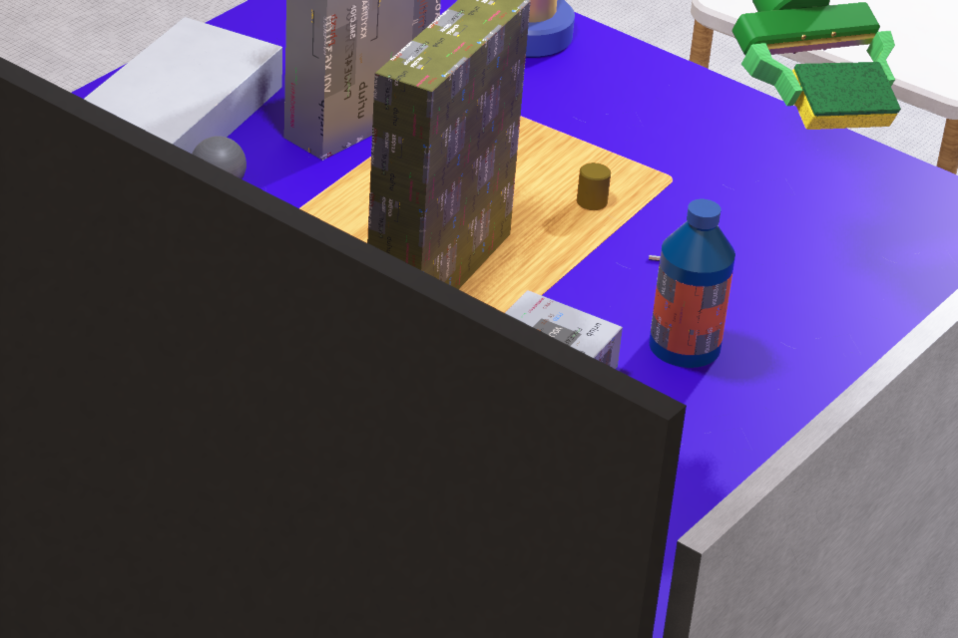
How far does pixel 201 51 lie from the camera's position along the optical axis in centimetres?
256.1

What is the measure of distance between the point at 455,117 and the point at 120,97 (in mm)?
461

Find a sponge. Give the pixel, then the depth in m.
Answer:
[844, 96], 2.228 m

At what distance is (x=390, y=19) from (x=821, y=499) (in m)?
0.905

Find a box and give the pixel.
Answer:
[449, 140]

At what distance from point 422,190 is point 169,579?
18.21 inches

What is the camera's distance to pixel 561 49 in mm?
2705

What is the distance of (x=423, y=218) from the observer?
7.183 feet

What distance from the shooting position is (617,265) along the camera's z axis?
238.1 cm

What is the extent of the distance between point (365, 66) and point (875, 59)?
52.8 cm

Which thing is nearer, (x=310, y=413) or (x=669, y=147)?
(x=310, y=413)

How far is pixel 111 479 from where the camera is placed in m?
1.891

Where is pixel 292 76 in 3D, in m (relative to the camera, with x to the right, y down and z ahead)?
(-0.191, -0.250, 2.475)

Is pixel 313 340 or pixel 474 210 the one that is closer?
pixel 313 340

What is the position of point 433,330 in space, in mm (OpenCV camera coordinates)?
(-30, 7, 1571)

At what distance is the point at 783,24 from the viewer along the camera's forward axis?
7.415 ft

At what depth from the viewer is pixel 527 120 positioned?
2587mm

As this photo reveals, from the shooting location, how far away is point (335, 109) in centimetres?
247.6

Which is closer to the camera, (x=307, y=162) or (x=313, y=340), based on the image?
(x=313, y=340)
